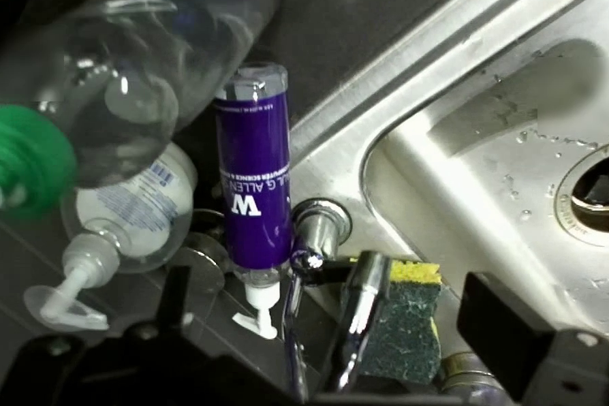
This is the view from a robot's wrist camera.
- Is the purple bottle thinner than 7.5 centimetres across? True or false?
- true
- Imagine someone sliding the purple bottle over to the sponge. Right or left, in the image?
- right
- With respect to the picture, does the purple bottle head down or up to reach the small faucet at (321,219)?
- down
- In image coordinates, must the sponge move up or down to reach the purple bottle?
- up
